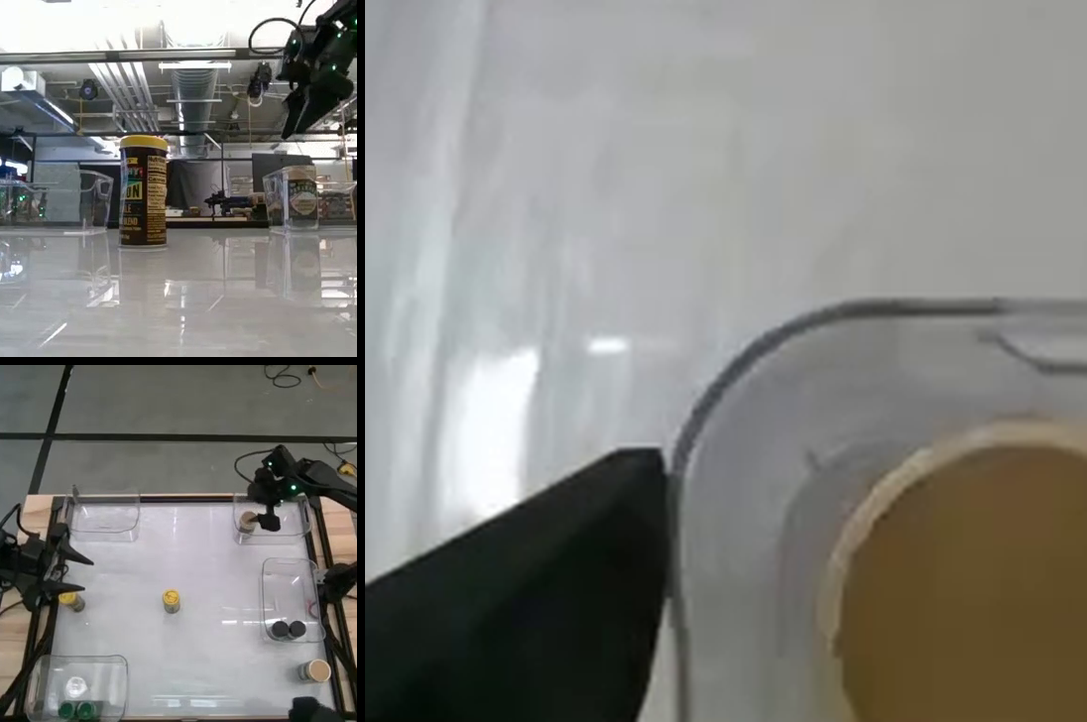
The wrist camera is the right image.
**Question:** What's the camera's distance to the spot at pixel <930, 667>?
a. 16.4 cm
b. 11.6 cm
**Answer:** a

**Question:** Guess how far the spot at pixel <1081, 614> is from the lens.
a. 8.3 cm
b. 2.1 cm
c. 4.2 cm
d. 16.4 cm
**Answer:** d

**Question:** Farther one, the spot at pixel <814, 24> or the tan-lid jar at <1028, 629>?
a. the tan-lid jar at <1028, 629>
b. the spot at pixel <814, 24>
**Answer:** b

**Question:** Is the spot at pixel <976, 66> nearer than 20 cm to the camera or not?
a. No
b. Yes
**Answer:** a

**Question:** Tell me how far into the scene the spot at pixel <426, 471> sits, measured from the camera.
a. 60.5 cm
b. 29.0 cm
**Answer:** b

**Question:** Let me check the distance from the tan-lid jar at <1028, 629> to the spot at pixel <709, 449>.
a. 13.0 cm
b. 6.3 cm
**Answer:** a

**Question:** Guess how far the spot at pixel <855, 50> is from the lens.
a. 29.7 cm
b. 42.8 cm
**Answer:** a

